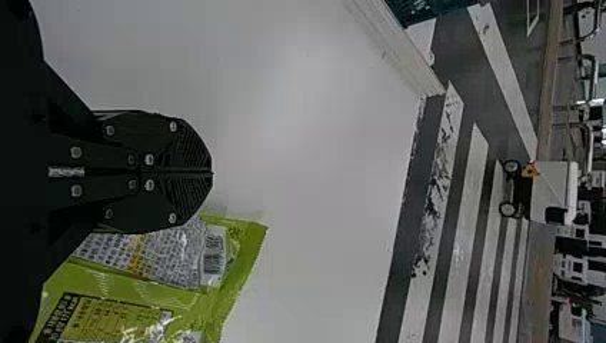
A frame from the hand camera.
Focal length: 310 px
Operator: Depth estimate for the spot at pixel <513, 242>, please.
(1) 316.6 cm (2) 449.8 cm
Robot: 2
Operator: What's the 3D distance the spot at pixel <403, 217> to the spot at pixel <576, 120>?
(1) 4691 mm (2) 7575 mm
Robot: 2
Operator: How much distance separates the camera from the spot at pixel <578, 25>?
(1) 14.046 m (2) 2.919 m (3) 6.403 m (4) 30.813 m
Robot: 3
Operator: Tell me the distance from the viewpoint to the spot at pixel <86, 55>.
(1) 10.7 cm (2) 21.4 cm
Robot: 2
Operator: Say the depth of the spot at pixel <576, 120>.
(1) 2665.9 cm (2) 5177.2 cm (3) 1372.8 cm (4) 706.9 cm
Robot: 4
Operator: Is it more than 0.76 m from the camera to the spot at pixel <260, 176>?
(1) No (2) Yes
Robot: 1
